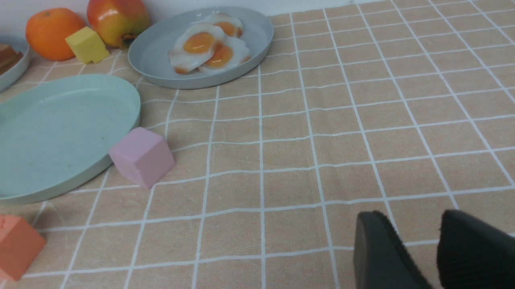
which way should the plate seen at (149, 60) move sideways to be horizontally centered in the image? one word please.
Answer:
right
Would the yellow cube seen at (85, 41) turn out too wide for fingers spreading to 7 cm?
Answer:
No
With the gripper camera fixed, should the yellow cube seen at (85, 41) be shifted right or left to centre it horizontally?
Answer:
right
